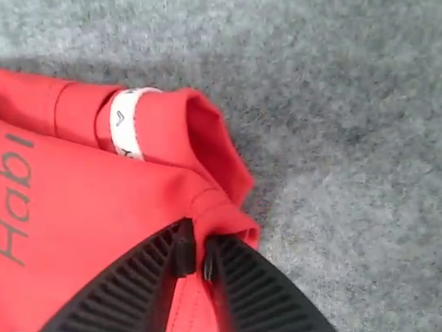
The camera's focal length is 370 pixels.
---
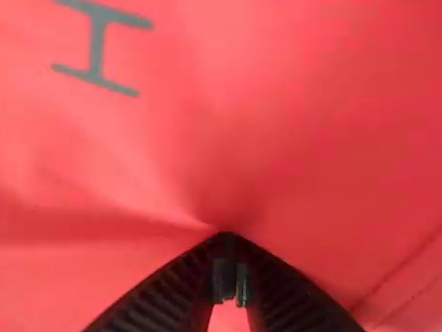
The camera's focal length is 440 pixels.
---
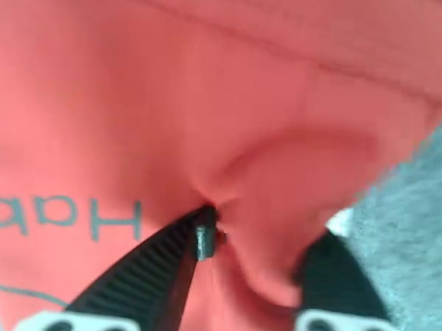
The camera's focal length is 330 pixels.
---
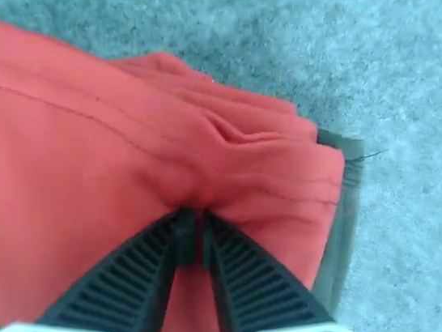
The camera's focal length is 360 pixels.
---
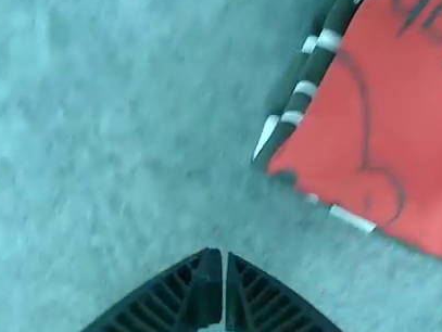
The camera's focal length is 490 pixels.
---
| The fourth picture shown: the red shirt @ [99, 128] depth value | 0.12 m |
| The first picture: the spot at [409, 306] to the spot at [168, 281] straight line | 0.12 m |
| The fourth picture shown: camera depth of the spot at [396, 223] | 0.18 m |
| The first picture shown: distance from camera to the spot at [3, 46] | 0.15 m |
